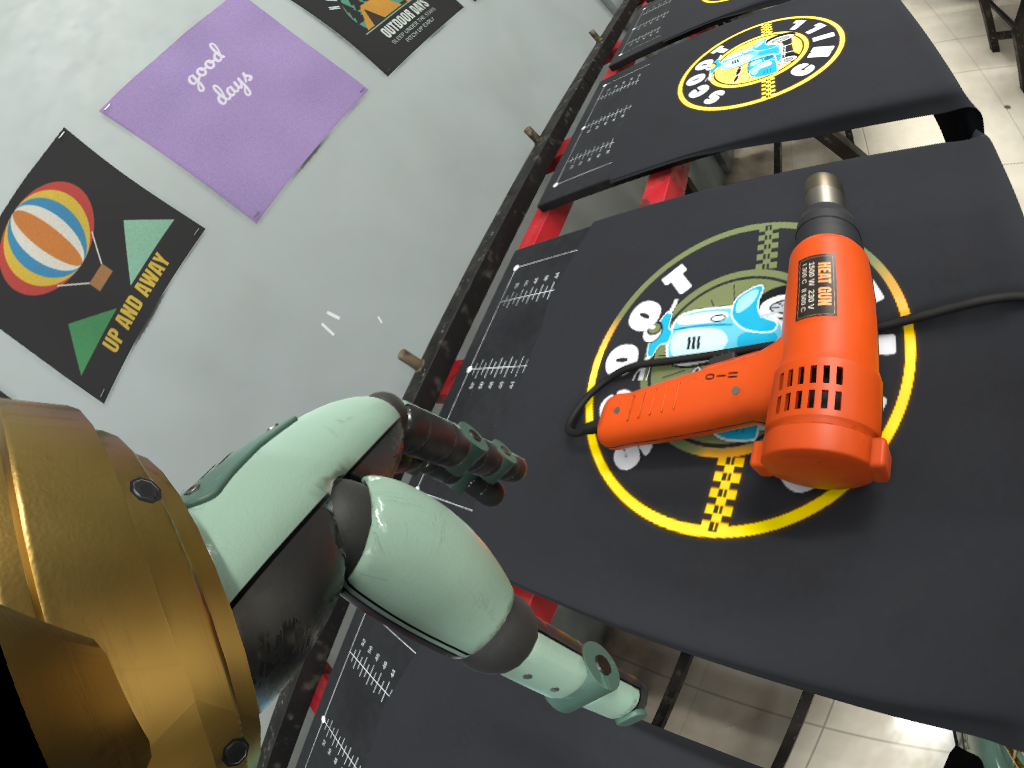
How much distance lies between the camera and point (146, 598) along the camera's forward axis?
2.9 cm

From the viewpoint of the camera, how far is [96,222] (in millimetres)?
426

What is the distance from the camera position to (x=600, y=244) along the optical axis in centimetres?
55.9

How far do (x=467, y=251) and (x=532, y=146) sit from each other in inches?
13.02

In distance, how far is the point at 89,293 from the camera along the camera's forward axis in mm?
428

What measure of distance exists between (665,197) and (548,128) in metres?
0.461

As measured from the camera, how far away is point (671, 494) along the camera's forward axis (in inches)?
12.93

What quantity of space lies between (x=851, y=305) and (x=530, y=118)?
925mm

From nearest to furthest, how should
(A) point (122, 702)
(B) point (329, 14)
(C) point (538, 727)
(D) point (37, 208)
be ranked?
(A) point (122, 702)
(C) point (538, 727)
(D) point (37, 208)
(B) point (329, 14)

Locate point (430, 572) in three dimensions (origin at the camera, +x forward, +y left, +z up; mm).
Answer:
(73, 14, -32)

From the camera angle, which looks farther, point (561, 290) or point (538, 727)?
point (561, 290)

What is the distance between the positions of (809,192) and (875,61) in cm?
32.7

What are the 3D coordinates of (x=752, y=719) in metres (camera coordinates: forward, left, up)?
(0.729, -0.517, -0.722)

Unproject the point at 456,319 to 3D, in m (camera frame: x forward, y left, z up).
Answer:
(0.709, 0.085, 0.099)

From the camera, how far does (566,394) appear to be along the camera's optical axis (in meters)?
0.467

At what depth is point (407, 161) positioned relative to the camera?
2.459 feet

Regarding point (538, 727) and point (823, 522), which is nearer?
point (823, 522)

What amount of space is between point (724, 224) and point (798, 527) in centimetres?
30.9

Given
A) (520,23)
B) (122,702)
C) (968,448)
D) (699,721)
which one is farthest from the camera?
(520,23)

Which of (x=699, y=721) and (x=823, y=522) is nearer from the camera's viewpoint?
(x=823, y=522)

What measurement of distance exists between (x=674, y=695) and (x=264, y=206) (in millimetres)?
1183

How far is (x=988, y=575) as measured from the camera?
142 millimetres

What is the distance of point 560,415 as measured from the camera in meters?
0.458
